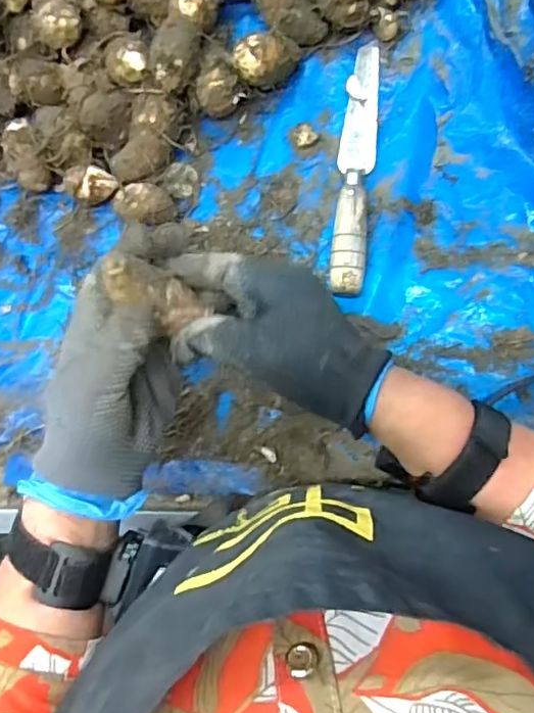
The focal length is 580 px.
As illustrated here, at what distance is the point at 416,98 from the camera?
462 mm

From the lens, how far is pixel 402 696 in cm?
20.5

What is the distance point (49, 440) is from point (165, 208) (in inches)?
8.50

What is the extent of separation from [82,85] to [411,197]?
0.272 metres

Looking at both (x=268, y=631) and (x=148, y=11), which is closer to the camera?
(x=268, y=631)

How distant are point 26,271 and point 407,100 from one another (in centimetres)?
34.9

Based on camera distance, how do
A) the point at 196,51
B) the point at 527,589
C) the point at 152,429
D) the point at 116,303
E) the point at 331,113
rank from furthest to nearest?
the point at 331,113
the point at 196,51
the point at 152,429
the point at 116,303
the point at 527,589

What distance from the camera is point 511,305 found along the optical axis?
17.98 inches

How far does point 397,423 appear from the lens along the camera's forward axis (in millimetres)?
321

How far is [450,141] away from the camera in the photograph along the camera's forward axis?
1.501ft

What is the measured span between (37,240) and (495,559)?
43.3cm

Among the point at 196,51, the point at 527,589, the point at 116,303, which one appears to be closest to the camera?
the point at 527,589

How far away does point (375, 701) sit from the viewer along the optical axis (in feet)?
0.676

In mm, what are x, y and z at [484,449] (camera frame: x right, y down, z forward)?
(118, 50, 315)

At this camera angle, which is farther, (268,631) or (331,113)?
(331,113)

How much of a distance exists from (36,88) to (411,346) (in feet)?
1.187

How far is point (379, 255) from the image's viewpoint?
0.462 m

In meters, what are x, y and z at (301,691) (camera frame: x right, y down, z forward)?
(0.013, 0.120, 0.213)

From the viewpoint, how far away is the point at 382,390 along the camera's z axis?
32.4 cm

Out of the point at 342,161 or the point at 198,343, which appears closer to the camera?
the point at 198,343

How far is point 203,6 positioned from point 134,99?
0.088m

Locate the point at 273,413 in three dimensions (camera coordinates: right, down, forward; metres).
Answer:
(0.005, 0.046, 0.475)

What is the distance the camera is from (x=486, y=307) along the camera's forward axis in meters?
0.458
